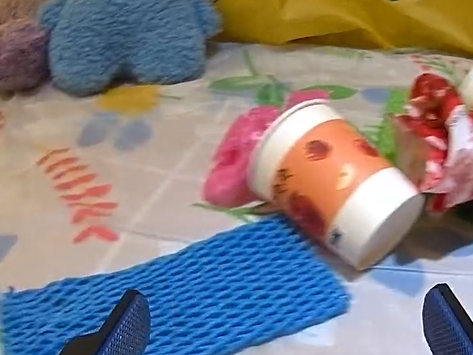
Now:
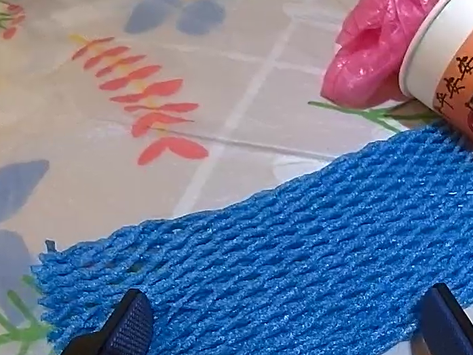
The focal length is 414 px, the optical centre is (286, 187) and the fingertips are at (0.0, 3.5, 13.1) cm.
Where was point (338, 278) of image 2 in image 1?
[175, 321]
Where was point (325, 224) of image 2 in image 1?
[173, 284]
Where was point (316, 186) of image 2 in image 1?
[174, 260]
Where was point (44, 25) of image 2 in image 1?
[18, 134]
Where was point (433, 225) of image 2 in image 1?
[249, 286]
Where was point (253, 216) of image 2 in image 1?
[130, 277]
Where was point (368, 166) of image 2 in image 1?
[212, 248]
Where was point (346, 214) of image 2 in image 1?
[188, 278]
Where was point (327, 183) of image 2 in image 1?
[181, 258]
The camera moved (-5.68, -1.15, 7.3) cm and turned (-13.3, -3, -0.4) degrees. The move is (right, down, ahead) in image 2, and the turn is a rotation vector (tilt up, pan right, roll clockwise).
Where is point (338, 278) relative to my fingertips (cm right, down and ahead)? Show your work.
Match in image 1: (175, 321)
Lens distortion: large, but it has little effect on this depth
Corrected for the turn = (175, 321) rotated by (13.3, 3, 0.4) degrees = (202, 219)
Disparity in x = 202 − 338 = -136 px
Pixels from centre = 202 − 286 = -84 px
Depth = (focal length × move right − pixels from centre × move ahead) / disparity = (414 × (-5.68) − (-84) × 7.3) / (-136) = (-2351.52 − (-613.2)) / (-136) = -1738.32 / (-136) = 12.8 cm
Right of the camera = (x − centre x) × depth / focal length = (338 − 286) × 12.8 / 414 = 1.6 cm
Down from the camera = (y − centre y) × depth / focal length = (278 − 187) × 12.8 / 414 = 2.8 cm
Offset = (right, down, depth) − fingertips = (1.6, 2.8, 12.8) − (0.0, 3.5, 13.1) = (1.6, -0.7, -0.3) cm
Between the fingers? yes
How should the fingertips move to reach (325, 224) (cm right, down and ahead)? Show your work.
Match in image 1: (173, 284)
Lens distortion: small
Corrected for the turn = (173, 284) rotated by (13.3, 3, 0.4) degrees = (198, 185)
Disparity in x = 198 − 325 = -127 px
Pixels from centre = 198 − 286 = -88 px
Depth = (focal length × move right − pixels from centre × move ahead) / disparity = (414 × (-5.68) − (-88) × 7.3) / (-127) = (-2351.52 − (-642.4)) / (-127) = -1709.12 / (-127) = 13.5 cm
Right of the camera = (x − centre x) × depth / focal length = (325 − 286) × 13.5 / 414 = 1.3 cm
Down from the camera = (y − centre y) × depth / focal length = (224 − 187) × 13.5 / 414 = 1.2 cm
Offset = (right, down, depth) − fingertips = (1.3, 1.2, 13.5) − (0.0, 3.5, 13.1) = (1.3, -2.3, 0.4) cm
Between the fingers? no
